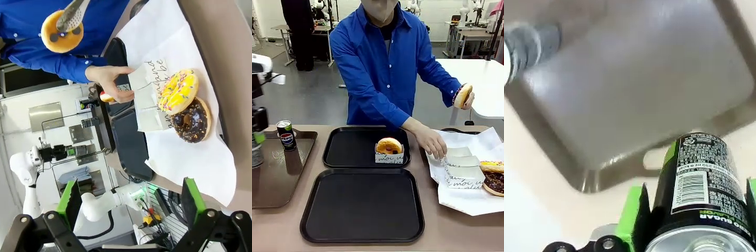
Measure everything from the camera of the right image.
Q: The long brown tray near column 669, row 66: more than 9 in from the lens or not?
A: Yep
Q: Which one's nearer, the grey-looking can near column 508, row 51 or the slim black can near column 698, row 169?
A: slim black can
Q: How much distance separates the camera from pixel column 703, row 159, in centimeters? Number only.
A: 14.8
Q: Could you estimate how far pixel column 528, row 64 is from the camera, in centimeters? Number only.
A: 27.9
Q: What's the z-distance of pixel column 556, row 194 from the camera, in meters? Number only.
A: 0.455
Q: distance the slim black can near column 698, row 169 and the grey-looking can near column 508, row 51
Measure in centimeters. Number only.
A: 18.6
